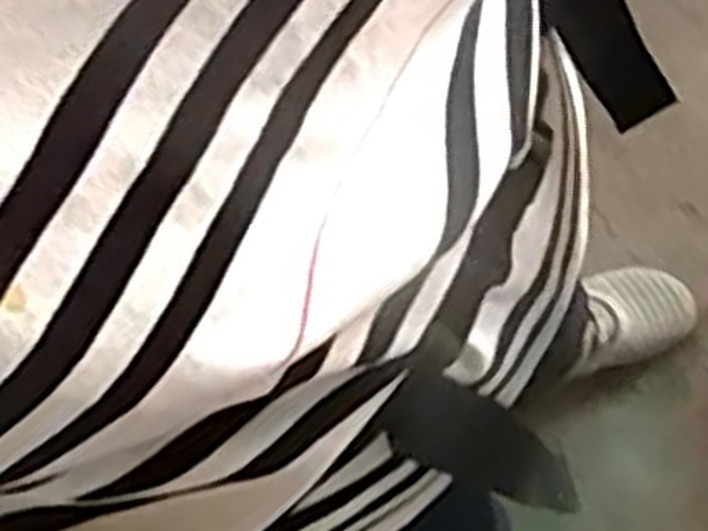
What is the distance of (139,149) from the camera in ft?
0.82

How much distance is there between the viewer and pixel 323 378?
0.36 meters

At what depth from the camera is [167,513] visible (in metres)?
0.40

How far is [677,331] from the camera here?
1.30m

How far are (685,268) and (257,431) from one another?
3.436 feet

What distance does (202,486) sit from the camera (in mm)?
392

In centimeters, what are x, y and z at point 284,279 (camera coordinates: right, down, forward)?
(-1.5, 0.3, 29.6)

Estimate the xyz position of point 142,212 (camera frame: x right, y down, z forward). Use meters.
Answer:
(-0.041, -0.011, 0.255)

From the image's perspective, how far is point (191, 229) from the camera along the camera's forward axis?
26.3cm

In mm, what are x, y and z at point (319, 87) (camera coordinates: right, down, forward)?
(-7, -40, 276)

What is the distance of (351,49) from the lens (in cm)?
27.8

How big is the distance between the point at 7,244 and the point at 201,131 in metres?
0.04

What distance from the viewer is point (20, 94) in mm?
232

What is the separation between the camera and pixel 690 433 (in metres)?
1.31
